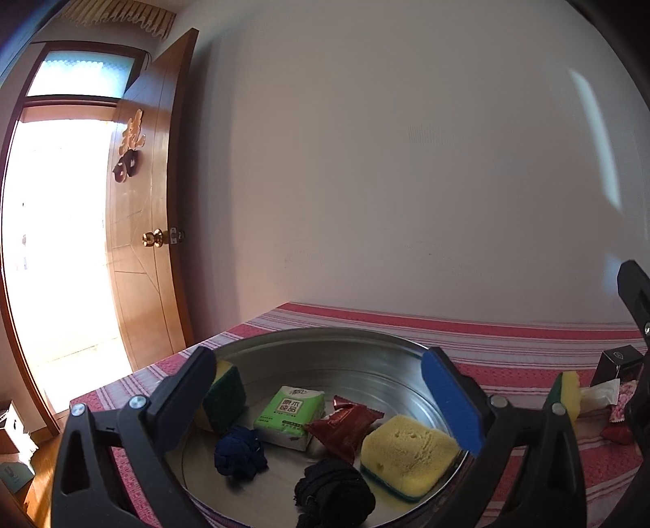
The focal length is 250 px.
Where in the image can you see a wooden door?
(142,244)

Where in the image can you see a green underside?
[387, 489]

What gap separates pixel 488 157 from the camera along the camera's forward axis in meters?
0.381

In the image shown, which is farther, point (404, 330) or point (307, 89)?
point (307, 89)

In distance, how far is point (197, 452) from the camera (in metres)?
0.167

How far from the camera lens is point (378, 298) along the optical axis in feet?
1.856

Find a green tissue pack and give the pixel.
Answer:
(291, 410)

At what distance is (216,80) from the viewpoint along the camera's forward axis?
2.227ft

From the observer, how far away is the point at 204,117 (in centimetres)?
73.3

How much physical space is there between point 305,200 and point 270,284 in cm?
26.4

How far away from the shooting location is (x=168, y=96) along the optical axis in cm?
62.3

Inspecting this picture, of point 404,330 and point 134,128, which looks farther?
point 134,128

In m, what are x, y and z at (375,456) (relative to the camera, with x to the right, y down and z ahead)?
(0.042, 0.131, 0.145)

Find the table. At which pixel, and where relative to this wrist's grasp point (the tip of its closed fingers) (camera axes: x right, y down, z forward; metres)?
(508, 345), offset (0.329, 0.083, 0.193)

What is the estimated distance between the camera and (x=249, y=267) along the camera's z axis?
29.03 inches

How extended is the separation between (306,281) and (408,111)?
49.1 centimetres

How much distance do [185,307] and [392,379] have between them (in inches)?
29.76

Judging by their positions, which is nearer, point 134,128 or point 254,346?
point 254,346

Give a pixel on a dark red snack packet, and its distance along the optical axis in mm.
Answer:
(345,423), 186 mm

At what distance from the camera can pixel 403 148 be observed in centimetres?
46.6

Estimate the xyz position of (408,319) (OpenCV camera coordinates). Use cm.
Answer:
(19.7, 9.0, 50.7)

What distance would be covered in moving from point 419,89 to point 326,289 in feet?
1.795

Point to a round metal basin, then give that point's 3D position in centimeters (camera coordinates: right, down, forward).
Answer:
[325, 345], at (1.0, 8.5, 30.2)
